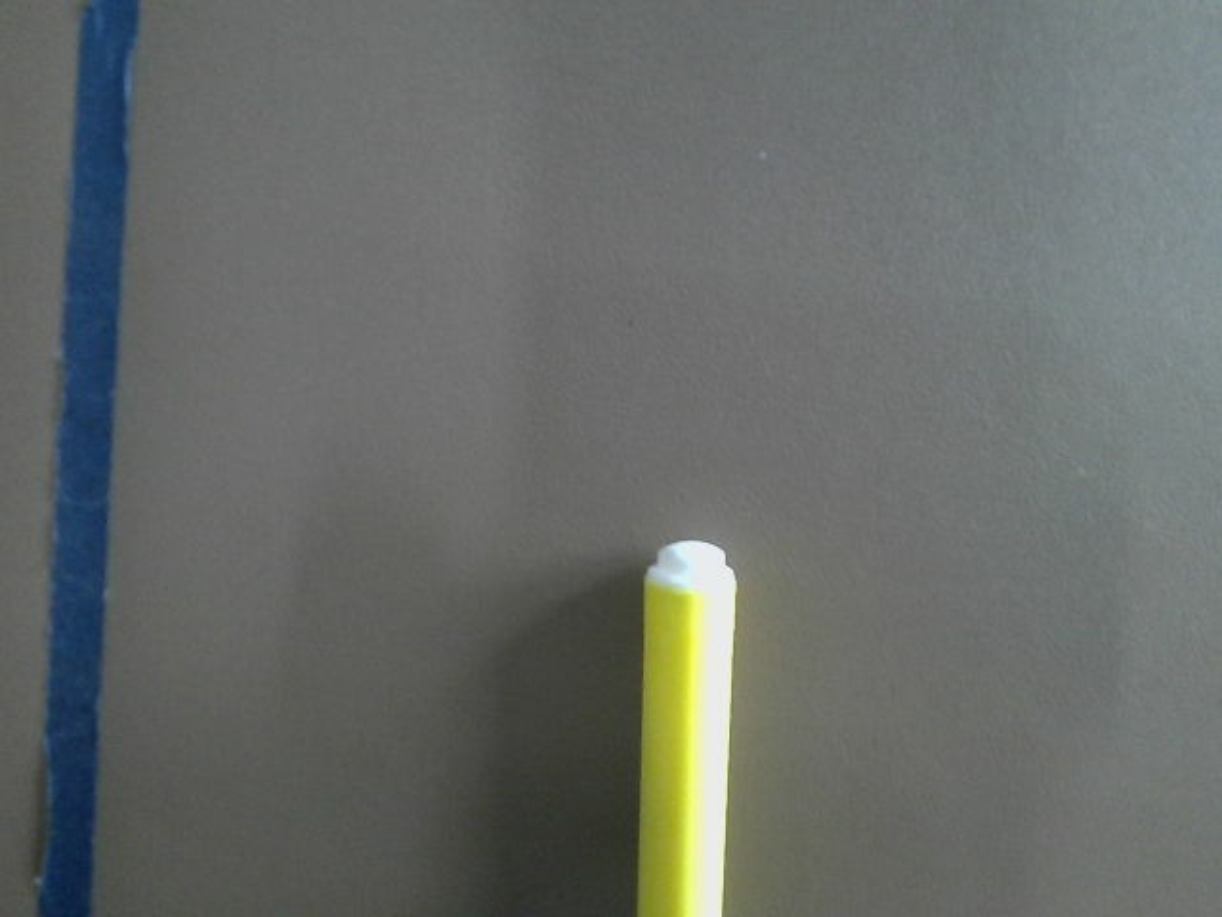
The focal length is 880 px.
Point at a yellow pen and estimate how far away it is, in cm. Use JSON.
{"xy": [690, 583], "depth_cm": 15.1}
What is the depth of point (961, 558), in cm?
16.6
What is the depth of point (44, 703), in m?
0.162
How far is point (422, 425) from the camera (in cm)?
16.1
